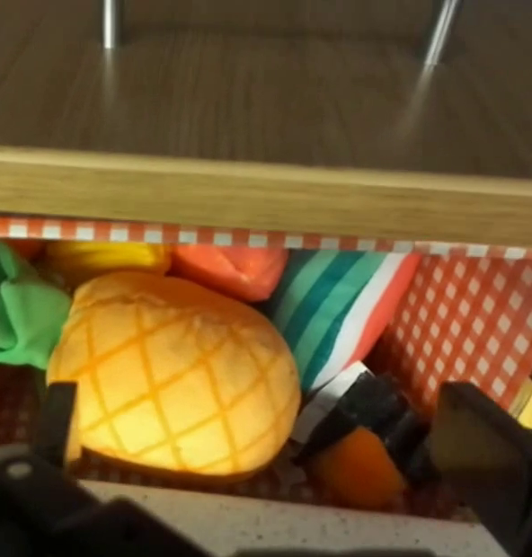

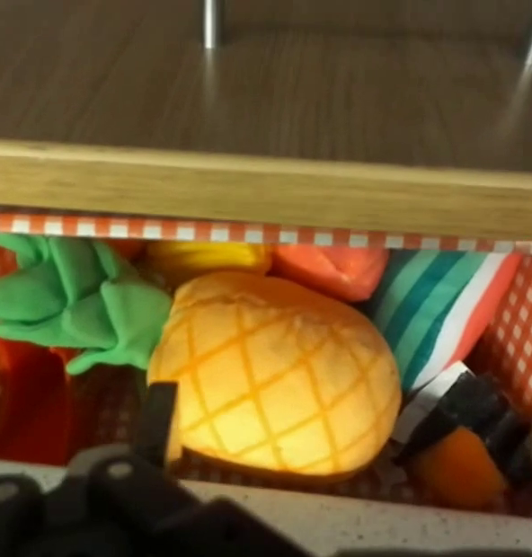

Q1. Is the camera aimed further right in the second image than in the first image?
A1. no

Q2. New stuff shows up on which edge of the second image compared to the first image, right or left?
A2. left

